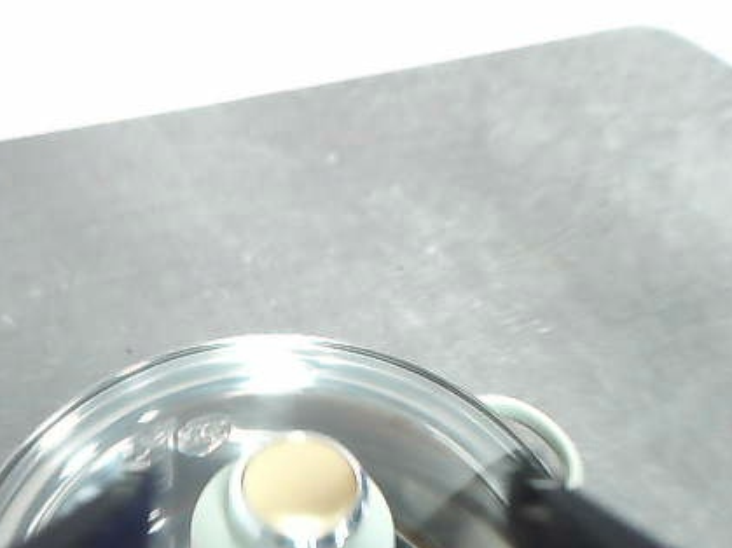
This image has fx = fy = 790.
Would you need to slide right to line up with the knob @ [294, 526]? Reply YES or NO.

NO.

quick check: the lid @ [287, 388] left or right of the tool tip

Left.

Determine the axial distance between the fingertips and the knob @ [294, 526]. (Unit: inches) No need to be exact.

~4 inches.

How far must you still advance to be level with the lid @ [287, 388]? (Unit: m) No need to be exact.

~0.22 metres.

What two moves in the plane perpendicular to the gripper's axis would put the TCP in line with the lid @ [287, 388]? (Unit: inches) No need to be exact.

1 inch left, then 3 inches down.

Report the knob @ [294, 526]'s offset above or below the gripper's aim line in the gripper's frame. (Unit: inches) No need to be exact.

3 inches down.

